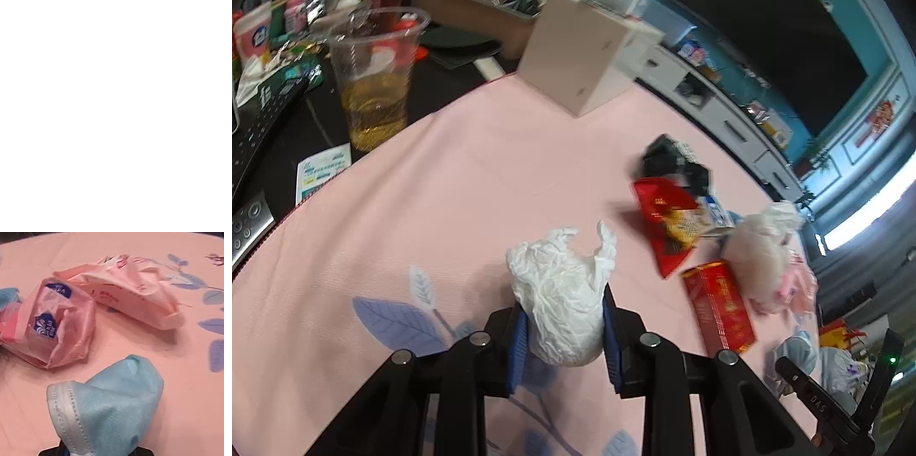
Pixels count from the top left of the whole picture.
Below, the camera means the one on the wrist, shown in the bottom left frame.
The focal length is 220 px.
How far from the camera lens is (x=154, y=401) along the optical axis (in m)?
0.10

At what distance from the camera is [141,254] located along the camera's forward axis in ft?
1.02

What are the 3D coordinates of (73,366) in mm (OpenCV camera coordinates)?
(-32, 19, 175)

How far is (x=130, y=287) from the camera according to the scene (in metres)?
0.16

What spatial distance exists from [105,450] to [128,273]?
137mm

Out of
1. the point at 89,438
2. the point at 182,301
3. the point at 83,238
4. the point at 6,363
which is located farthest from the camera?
the point at 83,238

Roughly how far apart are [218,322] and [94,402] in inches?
7.09

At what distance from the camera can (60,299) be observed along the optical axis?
152 millimetres

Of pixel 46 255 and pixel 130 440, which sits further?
pixel 46 255

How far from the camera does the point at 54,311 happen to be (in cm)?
14.4

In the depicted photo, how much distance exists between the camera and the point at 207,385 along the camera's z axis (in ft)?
0.53

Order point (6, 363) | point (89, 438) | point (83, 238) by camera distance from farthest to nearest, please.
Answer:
point (83, 238)
point (6, 363)
point (89, 438)

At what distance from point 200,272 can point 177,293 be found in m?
0.08

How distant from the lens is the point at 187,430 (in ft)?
0.45

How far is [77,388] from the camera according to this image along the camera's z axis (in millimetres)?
93

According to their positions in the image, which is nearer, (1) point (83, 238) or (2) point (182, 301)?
(2) point (182, 301)

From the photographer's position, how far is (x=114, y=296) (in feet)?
0.61

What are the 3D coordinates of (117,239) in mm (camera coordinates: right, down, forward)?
(12, -190, 355)

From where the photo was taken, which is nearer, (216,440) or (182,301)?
(216,440)

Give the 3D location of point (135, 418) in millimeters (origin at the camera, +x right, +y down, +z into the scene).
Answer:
(11, 33, 92)

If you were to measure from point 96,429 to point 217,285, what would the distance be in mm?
258

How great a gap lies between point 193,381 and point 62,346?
4.17 inches
